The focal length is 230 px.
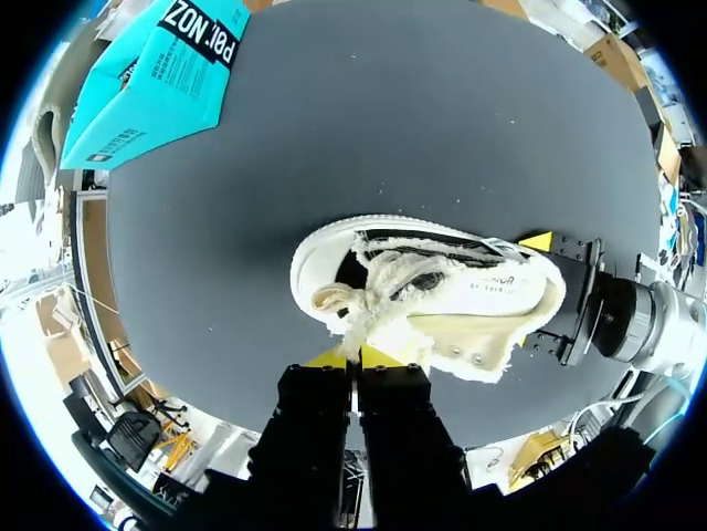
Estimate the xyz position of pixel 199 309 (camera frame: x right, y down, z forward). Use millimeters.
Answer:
(-211, 67, 259)

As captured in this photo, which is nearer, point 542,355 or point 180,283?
point 542,355

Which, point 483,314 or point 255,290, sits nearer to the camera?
point 483,314

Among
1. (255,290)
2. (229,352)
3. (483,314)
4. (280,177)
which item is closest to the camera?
(483,314)

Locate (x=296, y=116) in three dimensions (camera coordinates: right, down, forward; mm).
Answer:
(-61, -147, 203)

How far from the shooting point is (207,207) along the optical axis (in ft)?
0.762

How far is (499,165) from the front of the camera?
0.188m

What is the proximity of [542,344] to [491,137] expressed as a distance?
8.57 inches

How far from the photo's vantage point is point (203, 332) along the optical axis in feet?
0.873

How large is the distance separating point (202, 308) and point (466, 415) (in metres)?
0.388

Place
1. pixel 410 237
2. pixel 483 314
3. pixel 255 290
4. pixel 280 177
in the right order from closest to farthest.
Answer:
1. pixel 410 237
2. pixel 483 314
3. pixel 280 177
4. pixel 255 290

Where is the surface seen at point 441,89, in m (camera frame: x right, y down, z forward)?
(0.088, -0.175, 0.181)

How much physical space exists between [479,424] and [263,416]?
0.330 metres

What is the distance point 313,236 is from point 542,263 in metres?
0.200

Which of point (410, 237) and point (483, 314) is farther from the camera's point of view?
point (483, 314)

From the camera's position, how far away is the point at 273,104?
0.203 m

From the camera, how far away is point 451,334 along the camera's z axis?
17.2 centimetres

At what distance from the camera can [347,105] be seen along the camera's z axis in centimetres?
19.6

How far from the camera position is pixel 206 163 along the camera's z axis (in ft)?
0.732

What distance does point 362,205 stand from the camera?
212mm

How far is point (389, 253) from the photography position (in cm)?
15.8

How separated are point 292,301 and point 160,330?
11.15 inches

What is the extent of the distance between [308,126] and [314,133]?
0.010 metres
